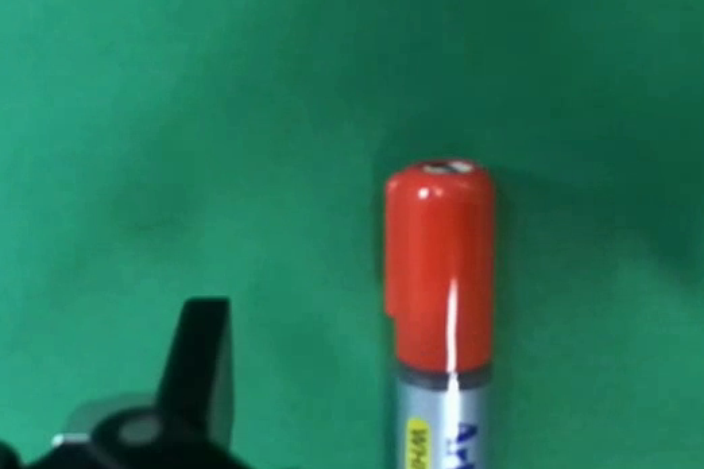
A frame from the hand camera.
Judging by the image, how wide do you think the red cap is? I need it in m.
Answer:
0.019 m
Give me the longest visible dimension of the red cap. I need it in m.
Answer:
0.039 m
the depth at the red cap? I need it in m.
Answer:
0.174 m
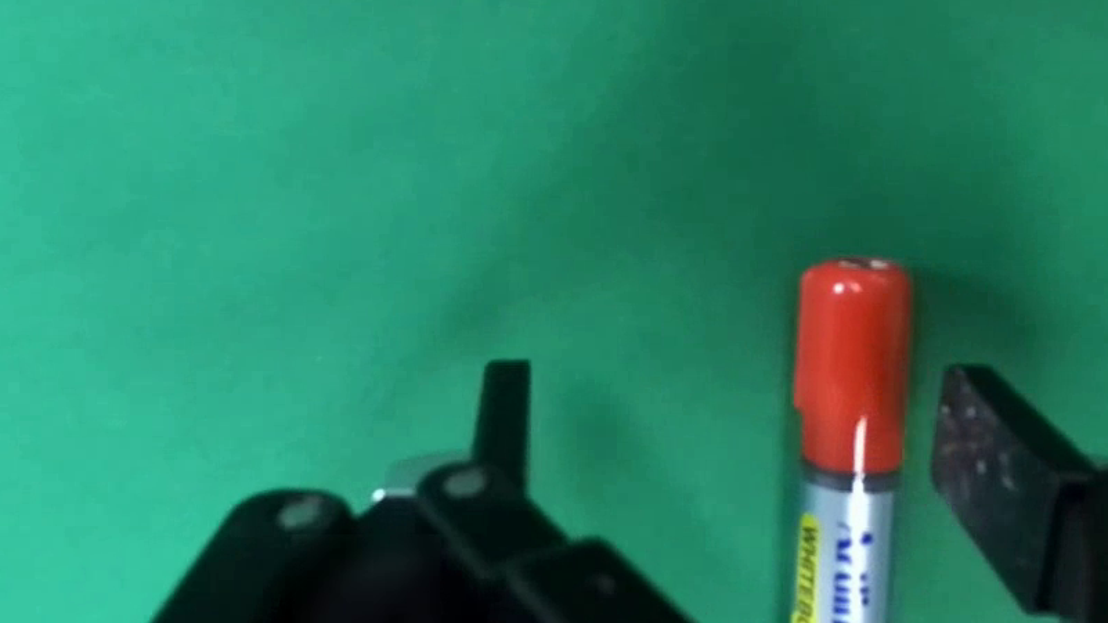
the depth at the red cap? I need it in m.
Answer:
0.175 m
